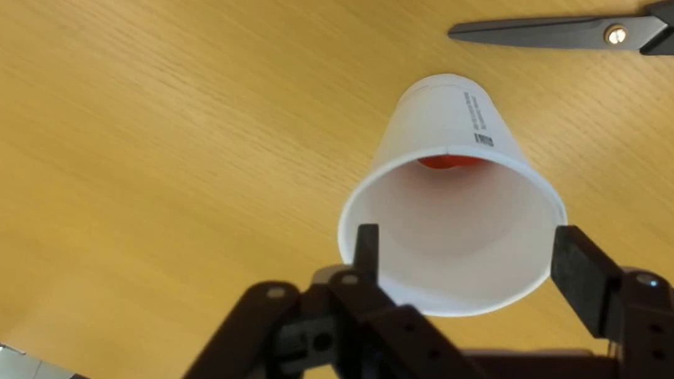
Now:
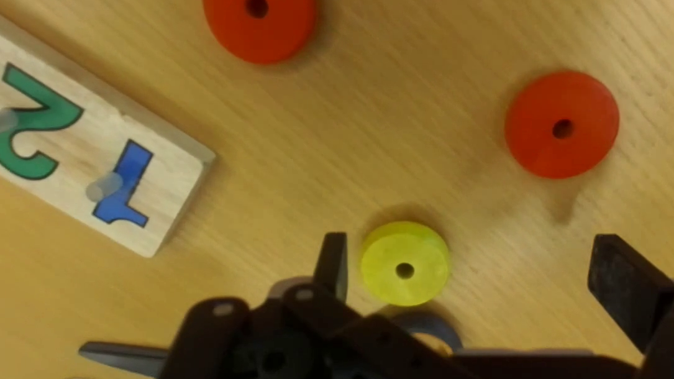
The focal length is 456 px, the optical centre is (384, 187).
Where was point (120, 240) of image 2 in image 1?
out of view
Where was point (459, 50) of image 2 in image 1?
out of view
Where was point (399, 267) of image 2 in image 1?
out of view
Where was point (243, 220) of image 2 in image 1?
out of view
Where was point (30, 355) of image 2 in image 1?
[396, 54]
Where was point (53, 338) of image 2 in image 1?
[422, 29]
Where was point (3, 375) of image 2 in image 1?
[366, 86]
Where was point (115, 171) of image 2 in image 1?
out of view
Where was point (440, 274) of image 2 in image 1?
out of view
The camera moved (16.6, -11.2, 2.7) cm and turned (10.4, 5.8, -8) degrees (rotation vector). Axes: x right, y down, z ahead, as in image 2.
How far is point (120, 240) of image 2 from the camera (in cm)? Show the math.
In image 1: out of view, so can't triangulate
Estimated depth ≈ 18.5 cm
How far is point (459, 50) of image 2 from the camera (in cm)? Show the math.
In image 1: out of view, so can't triangulate
Estimated depth ≈ 15.6 cm
